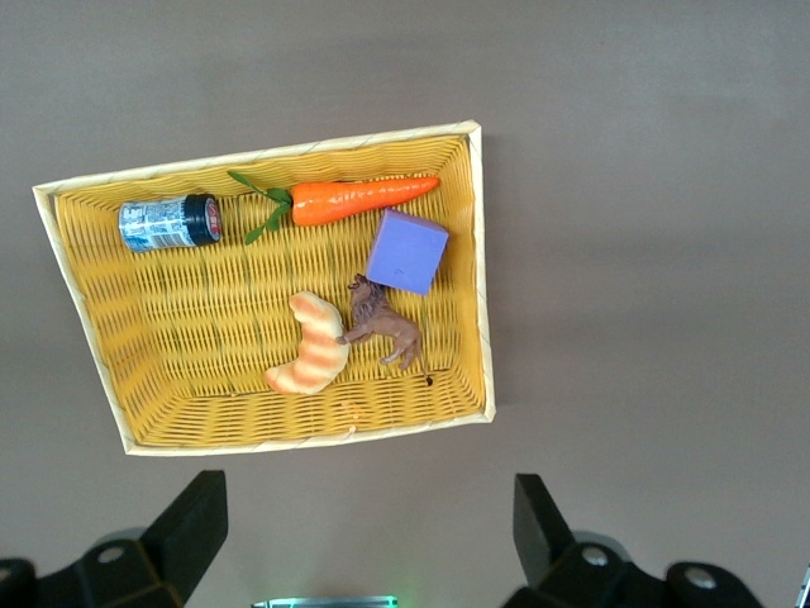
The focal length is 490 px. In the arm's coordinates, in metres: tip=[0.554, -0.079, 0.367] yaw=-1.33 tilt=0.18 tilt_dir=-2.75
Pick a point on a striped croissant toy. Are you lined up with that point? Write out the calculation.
Striped croissant toy: at (319, 364)
Going straight down, the gripper lands at: (383, 277)
Gap right in the image ≈ -0.069 m
Gap up in the image ≈ -0.097 m
Image right, in the arm's axes = (cos(yaw), sin(yaw)) = (cos(-1.33), sin(-1.33)) = (0.238, -0.971)
Image up, in the arm's axes = (-sin(yaw), cos(yaw)) = (0.971, 0.238)
Move = gap right · image right + gap up · image up = -0.069 · (0.238, -0.971) + (-0.097) · (0.971, 0.238) = (-0.111, 0.044) m
New position = tip + move = (0.554, -0.079) + (-0.111, 0.044) = (0.443, -0.035) m
Length of the move = √((-0.111)² + 0.044²) = 0.119 m
Lined up (within 0.02 m)? 0.119 ≥ 0.02, so no
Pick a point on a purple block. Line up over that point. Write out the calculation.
Purple block: at (409, 243)
Going straight down, the gripper lands at: (383, 277)
Gap right in the image ≈ 0.024 m
Gap up in the image ≈ 0.031 m
Image right, in the arm's axes = (cos(yaw), sin(yaw)) = (cos(-1.33), sin(-1.33)) = (0.238, -0.971)
Image up, in the arm's axes = (-sin(yaw), cos(yaw)) = (0.971, 0.238)
Move = gap right · image right + gap up · image up = 0.024 · (0.238, -0.971) + 0.031 · (0.971, 0.238) = (0.036, -0.016) m
New position = tip + move = (0.554, -0.079) + (0.036, -0.016) = (0.590, -0.095) m
Length of the move = √(0.036² + (-0.016)²) = 0.039 m
Already lined up (within 0.02 m)? 0.039 ≥ 0.02, so no
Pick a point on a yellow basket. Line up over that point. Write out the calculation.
Yellow basket: at (186, 326)
Going straight down, the gripper lands at: (383, 277)
Gap right in the image ≈ -0.214 m
Gap up in the image ≈ -0.063 m
Image right, in the arm's axes = (cos(yaw), sin(yaw)) = (cos(-1.33), sin(-1.33)) = (0.238, -0.971)
Image up, in the arm's axes = (-sin(yaw), cos(yaw)) = (0.971, 0.238)
Move = gap right · image right + gap up · image up = -0.214 · (0.238, -0.971) + (-0.063) · (0.971, 0.238) = (-0.112, 0.193) m
New position = tip + move = (0.554, -0.079) + (-0.112, 0.193) = (0.442, 0.114) m
Length of the move = √((-0.112)² + 0.193²) = 0.223 m
Already lined up (within 0.02 m)? 0.223 ≥ 0.02, so no
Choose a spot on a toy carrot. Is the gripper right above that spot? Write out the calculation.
Toy carrot: at (317, 203)
Going straight down, the gripper lands at: (383, 277)
Gap right in the image ≈ -0.060 m
Gap up in the image ≈ 0.066 m
Image right, in the arm's axes = (cos(yaw), sin(yaw)) = (cos(-1.33), sin(-1.33)) = (0.238, -0.971)
Image up, in the arm's axes = (-sin(yaw), cos(yaw)) = (0.971, 0.238)
Move = gap right · image right + gap up · image up = -0.060 · (0.238, -0.971) + 0.066 · (0.971, 0.238) = (0.050, 0.074) m
New position = tip + move = (0.554, -0.079) + (0.050, 0.074) = (0.604, -0.005) m
Length of the move = √(0.050² + 0.074²) = 0.089 m
Lined up (within 0.02 m)? 0.089 ≥ 0.02, so no
